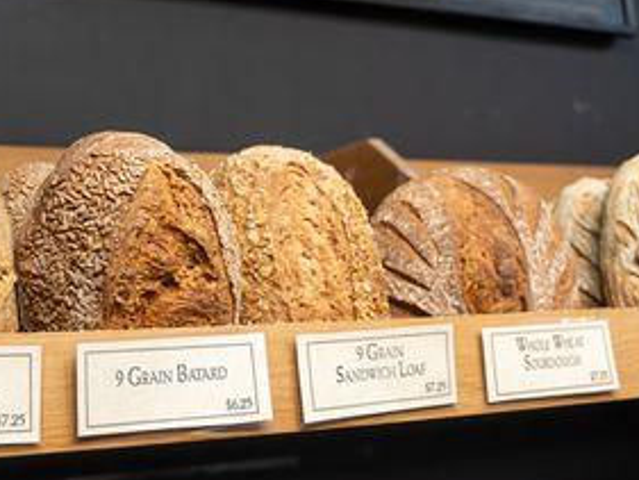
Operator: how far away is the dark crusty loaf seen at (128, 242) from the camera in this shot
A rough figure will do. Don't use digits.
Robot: thirty-nine inches
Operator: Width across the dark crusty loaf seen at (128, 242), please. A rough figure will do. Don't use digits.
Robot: six inches
